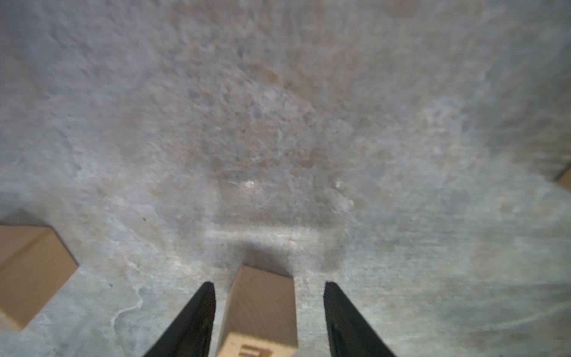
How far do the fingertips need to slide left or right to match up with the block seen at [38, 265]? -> Close to 4.1 inches left.
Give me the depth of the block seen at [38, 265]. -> Depth: 3.5 inches.
